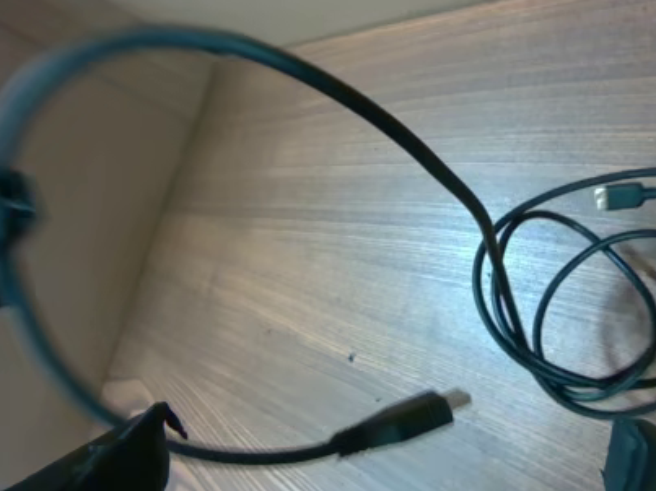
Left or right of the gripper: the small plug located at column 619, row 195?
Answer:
Right, as far as I can tell.
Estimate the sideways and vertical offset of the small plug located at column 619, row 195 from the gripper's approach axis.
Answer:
Move the gripper 158 mm to the right and 50 mm down.
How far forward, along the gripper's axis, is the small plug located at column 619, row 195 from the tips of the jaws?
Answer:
It's 287 mm.
